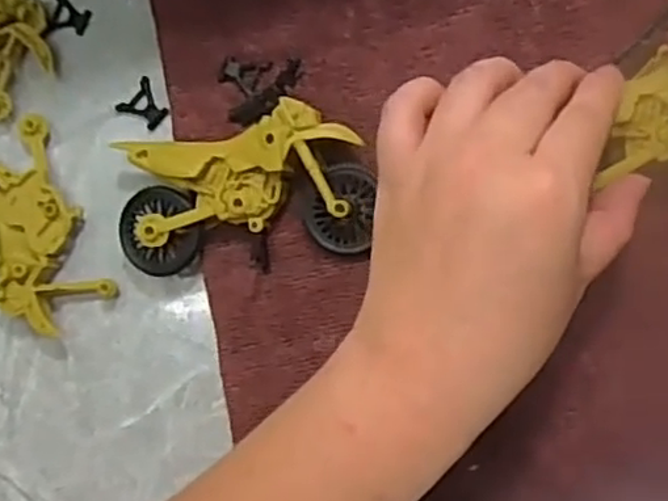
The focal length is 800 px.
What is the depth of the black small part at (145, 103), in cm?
36.6
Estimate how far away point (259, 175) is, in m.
0.330
